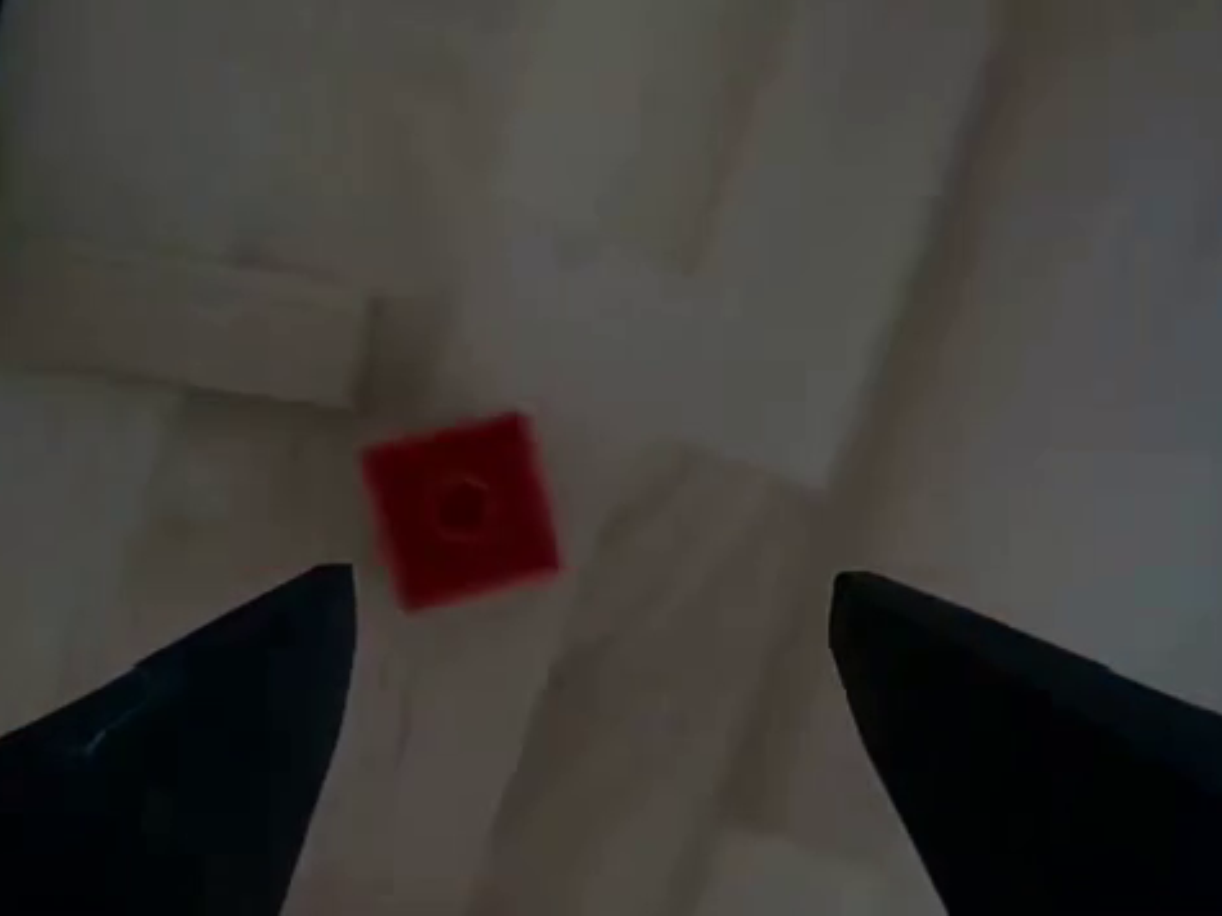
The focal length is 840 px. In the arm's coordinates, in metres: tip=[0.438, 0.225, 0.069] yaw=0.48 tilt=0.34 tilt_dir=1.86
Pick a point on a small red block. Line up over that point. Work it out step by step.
Small red block: pixel (461, 513)
Where the gripper would land: (562, 548)
Gap right in the picture ~ -0.020 m
Gap up in the picture ~ 0.007 m
Picture right, in the arm's axes = (cos(yaw), sin(yaw)) = (cos(0.48), sin(0.48)) = (0.887, 0.462)
Picture up, in the arm's axes = (-sin(yaw), cos(yaw)) = (-0.462, 0.887)
Move = gap right * picture right + gap up * picture up = -0.020 * (0.887, 0.462) + 0.007 * (-0.462, 0.887) = (-0.021, -0.003) m
Target = tip + move = (0.438, 0.225) + (-0.021, -0.003) = (0.417, 0.222) m
Distance to move = sqrt((-0.021)**2 + (-0.003)**2) = 0.021 m
Lined up already (within 0.02 m)? 0.021 >= 0.02, so no
